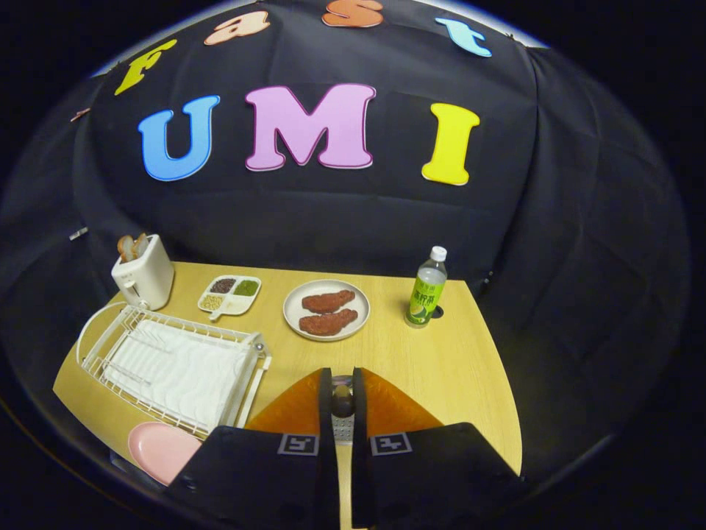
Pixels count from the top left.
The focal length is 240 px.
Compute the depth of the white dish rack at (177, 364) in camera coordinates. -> 34.7 cm
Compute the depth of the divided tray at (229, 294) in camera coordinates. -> 55.5 cm
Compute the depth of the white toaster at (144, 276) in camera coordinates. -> 42.0 cm
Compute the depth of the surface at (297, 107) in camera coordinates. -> 47.7 cm
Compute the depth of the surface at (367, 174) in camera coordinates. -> 60.1 cm
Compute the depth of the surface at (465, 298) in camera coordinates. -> 61.2 cm
